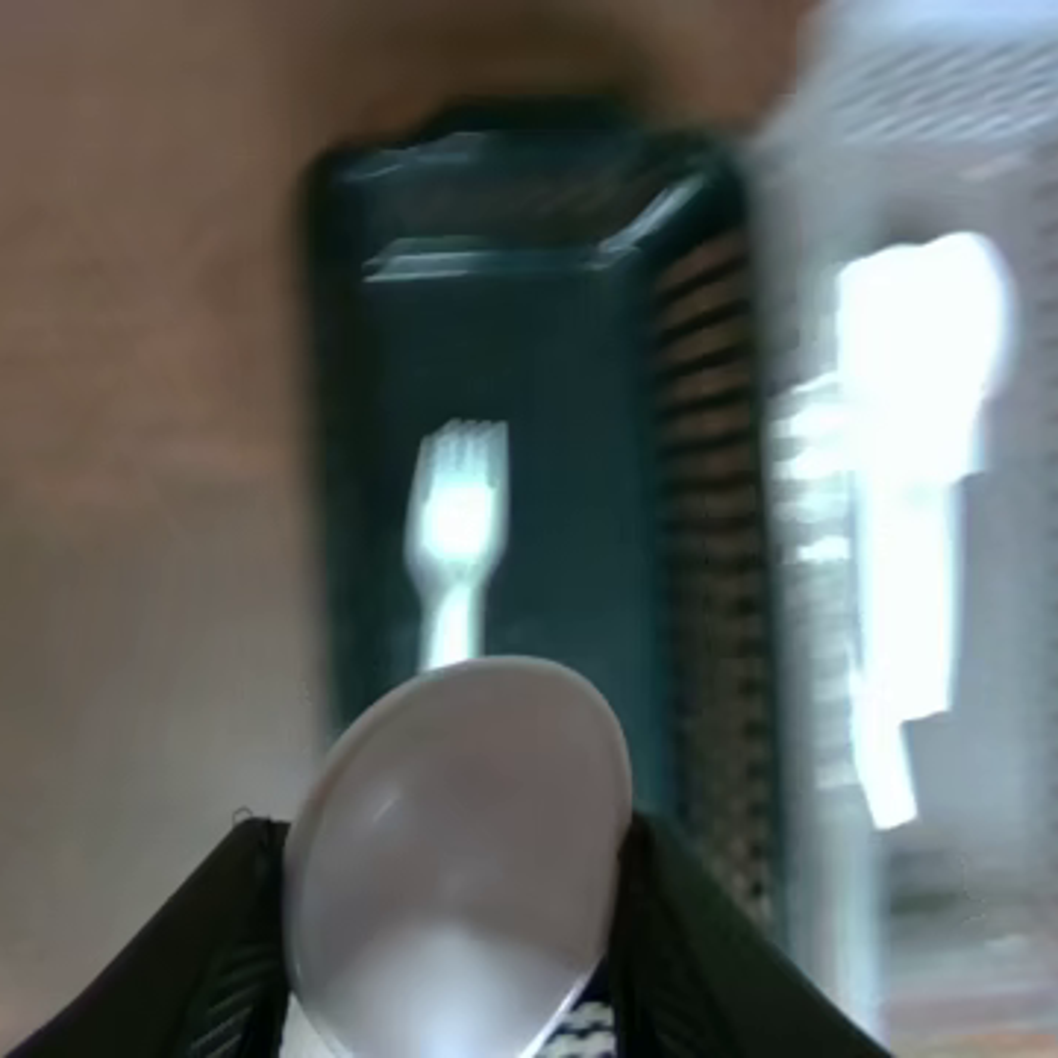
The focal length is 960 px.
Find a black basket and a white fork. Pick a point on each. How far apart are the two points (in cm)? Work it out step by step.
Black basket: at (533, 280), depth ≈ 33.6 cm
White fork: at (462, 474), depth ≈ 33.6 cm
Difference in the image plane ≈ 7.3 cm
Depth difference = 33.6 - 33.6 = 0.0 cm
Distance = √(difference in the image plane² + depth difference²) = √(7.3² + 0.0²) = 7.3 cm
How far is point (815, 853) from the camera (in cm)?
29.4
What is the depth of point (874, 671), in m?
0.345
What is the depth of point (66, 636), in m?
0.337
